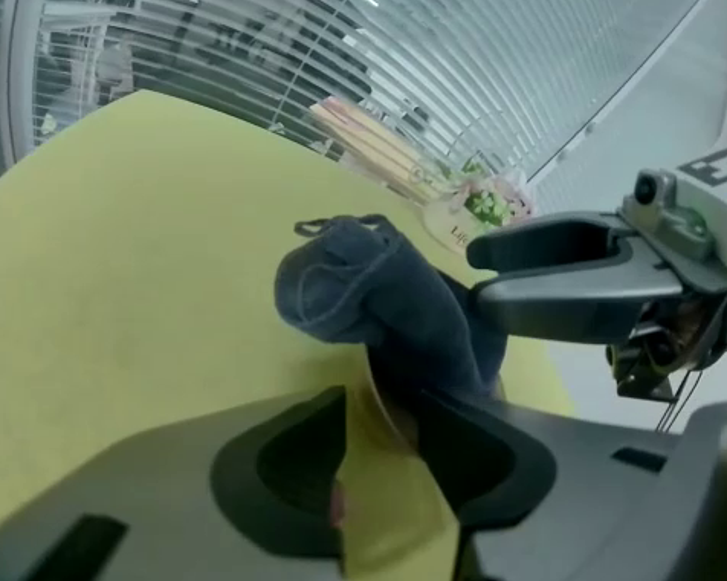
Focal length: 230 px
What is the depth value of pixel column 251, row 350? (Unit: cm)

12.4 centimeters

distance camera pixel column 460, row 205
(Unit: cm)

34.0 centimeters

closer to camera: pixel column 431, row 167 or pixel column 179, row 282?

pixel column 179, row 282

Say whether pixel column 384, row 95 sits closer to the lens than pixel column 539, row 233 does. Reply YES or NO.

NO

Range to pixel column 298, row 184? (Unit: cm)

25.1 centimeters

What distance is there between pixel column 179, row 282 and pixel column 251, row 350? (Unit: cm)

6.0 centimeters

